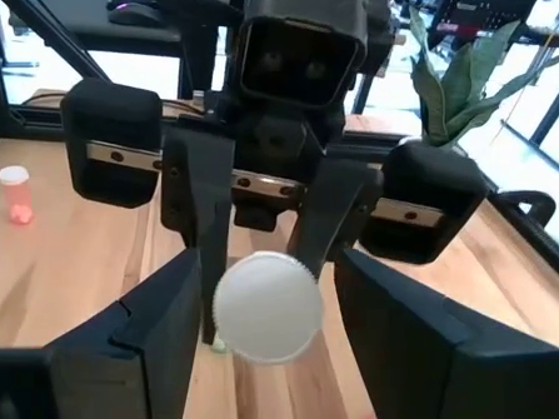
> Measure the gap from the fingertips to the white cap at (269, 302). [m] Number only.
0.014
